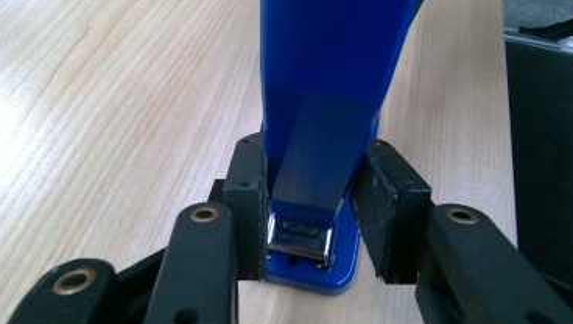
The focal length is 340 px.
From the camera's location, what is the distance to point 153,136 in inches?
6.76

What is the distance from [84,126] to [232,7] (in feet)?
0.397

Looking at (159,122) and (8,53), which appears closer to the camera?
(159,122)

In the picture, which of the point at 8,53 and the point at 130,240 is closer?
the point at 130,240

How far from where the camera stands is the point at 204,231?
0.218ft

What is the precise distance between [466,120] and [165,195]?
0.157 m

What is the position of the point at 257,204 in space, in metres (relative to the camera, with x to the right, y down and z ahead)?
(-0.006, 0.009, 0.075)

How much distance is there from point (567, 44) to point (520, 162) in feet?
4.284

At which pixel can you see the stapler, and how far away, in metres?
(329, 64), 0.059 metres

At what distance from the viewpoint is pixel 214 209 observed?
73mm

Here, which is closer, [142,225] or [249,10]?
[142,225]

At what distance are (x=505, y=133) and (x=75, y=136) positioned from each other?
22.2 centimetres

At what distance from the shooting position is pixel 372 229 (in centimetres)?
8.6

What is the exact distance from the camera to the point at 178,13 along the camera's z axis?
0.721 feet

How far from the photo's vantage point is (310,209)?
0.100m

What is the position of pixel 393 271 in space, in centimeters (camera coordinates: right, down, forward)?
(2.5, 2.6, 8.1)

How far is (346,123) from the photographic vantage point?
0.230 feet

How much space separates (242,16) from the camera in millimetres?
219
